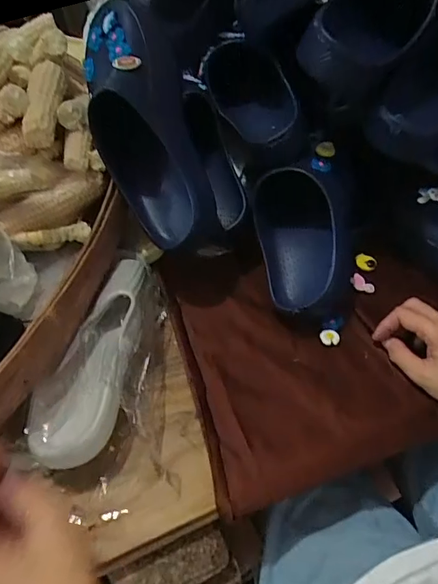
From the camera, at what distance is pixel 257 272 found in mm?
593

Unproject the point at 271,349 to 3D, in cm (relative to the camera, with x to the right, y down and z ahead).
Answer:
(5.9, 6.5, 51.1)

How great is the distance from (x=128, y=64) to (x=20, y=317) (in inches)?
11.70

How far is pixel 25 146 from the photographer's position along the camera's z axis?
523 mm

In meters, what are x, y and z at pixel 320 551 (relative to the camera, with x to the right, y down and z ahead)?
(0.102, 0.262, 0.457)

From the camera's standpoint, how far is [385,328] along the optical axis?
483 mm

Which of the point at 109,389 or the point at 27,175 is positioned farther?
the point at 27,175

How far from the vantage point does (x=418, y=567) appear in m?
0.440

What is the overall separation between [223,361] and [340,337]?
0.439 ft

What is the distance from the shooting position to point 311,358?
497 millimetres

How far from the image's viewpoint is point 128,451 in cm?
42.5

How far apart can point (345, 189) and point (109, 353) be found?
33.9 cm

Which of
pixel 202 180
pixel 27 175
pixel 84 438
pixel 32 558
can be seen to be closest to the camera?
pixel 32 558

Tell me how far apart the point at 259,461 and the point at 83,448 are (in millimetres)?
157

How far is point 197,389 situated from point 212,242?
189mm

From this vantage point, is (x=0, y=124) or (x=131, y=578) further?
(x=0, y=124)

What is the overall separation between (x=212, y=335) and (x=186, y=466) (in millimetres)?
152

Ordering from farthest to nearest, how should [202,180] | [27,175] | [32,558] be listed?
[202,180], [27,175], [32,558]

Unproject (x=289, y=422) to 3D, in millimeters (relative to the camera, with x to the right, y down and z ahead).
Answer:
(70, 130, 449)

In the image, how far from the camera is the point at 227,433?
43.8 centimetres

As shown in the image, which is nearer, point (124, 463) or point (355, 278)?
point (124, 463)

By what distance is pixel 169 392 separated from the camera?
18.96 inches

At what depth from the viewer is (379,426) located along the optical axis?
0.440 metres
